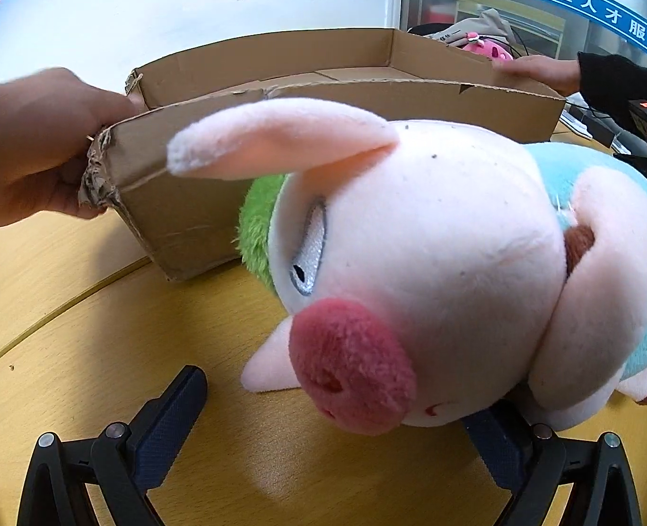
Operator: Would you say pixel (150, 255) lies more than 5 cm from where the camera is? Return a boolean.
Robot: true
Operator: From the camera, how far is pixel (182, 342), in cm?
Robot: 12.2 cm
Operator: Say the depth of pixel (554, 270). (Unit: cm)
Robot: 4.9 cm
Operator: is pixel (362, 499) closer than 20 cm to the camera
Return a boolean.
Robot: true
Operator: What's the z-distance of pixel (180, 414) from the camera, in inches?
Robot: 3.2 in
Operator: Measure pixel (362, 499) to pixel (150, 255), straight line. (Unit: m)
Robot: 0.140 m
